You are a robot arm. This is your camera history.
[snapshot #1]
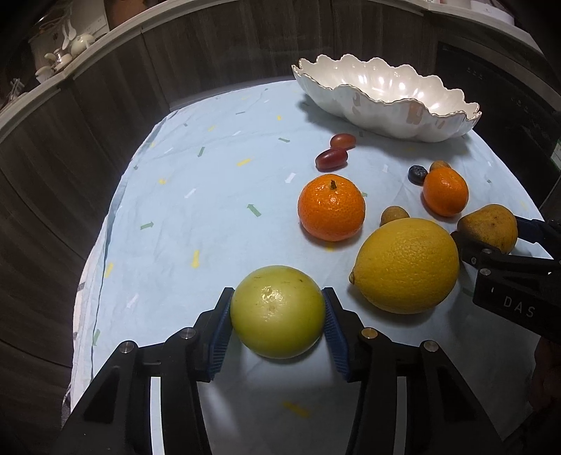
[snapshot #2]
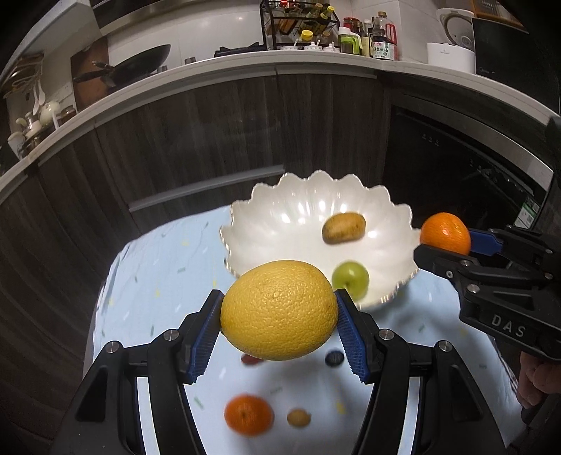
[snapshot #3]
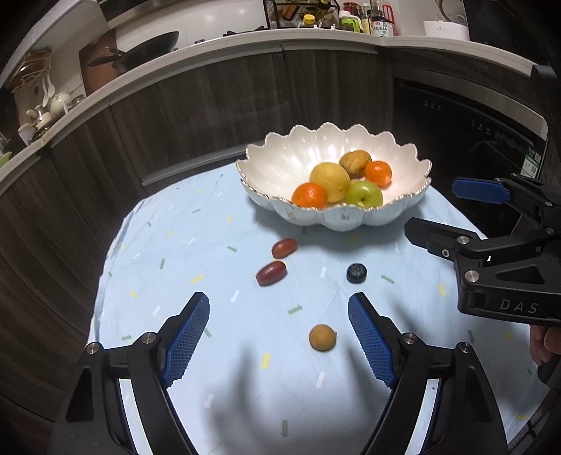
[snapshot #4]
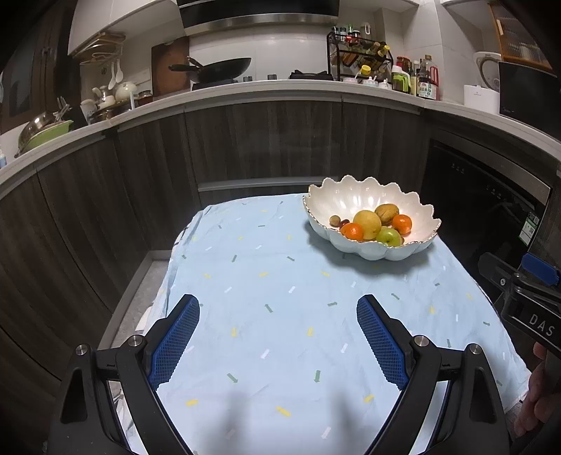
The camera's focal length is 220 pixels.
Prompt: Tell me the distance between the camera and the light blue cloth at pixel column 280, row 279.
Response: ~33.5 cm

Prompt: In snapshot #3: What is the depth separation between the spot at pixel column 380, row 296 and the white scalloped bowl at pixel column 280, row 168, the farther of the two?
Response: ~17.5 cm

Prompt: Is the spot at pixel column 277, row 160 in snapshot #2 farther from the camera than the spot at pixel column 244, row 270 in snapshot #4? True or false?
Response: true

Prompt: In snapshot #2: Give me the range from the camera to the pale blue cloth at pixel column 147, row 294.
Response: ~29.0 cm

